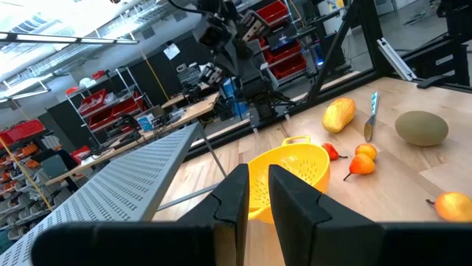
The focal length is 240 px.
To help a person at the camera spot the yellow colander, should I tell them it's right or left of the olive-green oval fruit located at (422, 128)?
Left.
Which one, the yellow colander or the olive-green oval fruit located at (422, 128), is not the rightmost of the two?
The yellow colander.
